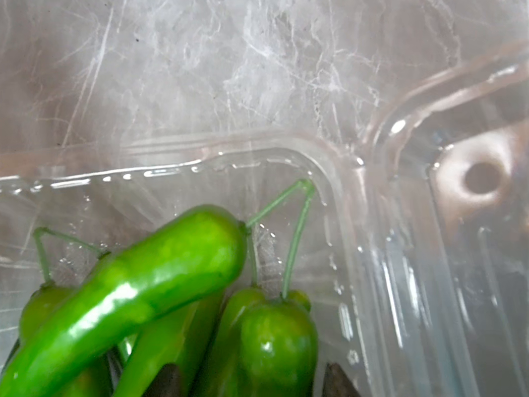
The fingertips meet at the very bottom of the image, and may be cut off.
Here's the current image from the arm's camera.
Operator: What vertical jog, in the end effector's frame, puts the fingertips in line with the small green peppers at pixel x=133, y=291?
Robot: 0.025 meters up
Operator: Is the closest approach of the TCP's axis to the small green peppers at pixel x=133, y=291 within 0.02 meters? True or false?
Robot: false
